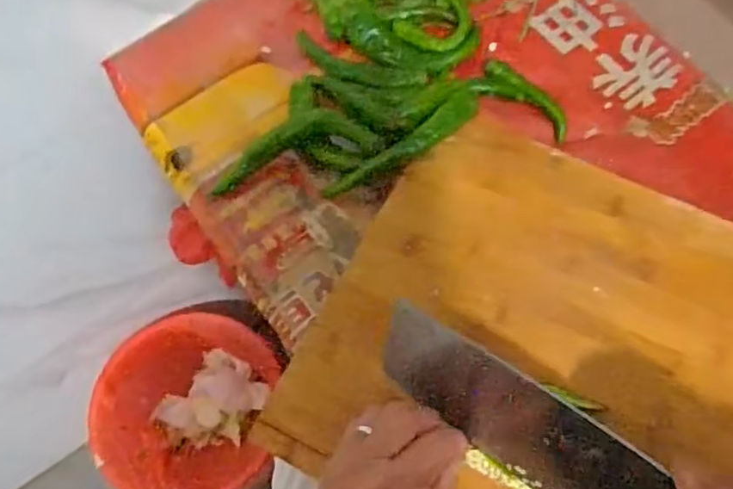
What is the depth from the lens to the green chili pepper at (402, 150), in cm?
47.7
